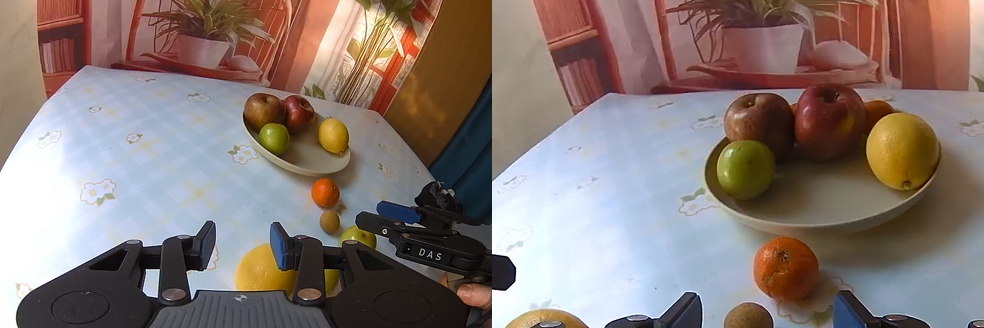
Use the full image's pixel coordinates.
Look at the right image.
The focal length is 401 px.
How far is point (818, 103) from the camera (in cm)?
31.7
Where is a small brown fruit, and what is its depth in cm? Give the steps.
Location: (748, 323)
Edges: (722, 325), (772, 320)
Size in the image = sqrt((772 - 722)^2 + (325 - 320)^2) = 50 px
True size ≈ 2.7 cm
Distance from the camera = focal length * true size / size in the image = 401 * 2.7 / 50 = 21.7 cm
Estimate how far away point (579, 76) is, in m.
0.771
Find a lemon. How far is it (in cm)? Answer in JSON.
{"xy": [903, 150], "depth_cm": 26.6}
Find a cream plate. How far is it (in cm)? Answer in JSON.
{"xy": [818, 211], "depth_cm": 29.3}
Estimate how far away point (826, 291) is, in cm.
23.7
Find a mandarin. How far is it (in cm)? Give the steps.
Location: (785, 268)
Edges: (762, 245), (811, 294)
Size in the image = sqrt((811 - 762)^2 + (294 - 245)^2) = 69 px
True size ≈ 4.1 cm
Distance from the camera = focal length * true size / size in the image = 401 * 4.1 / 69 = 23.8 cm
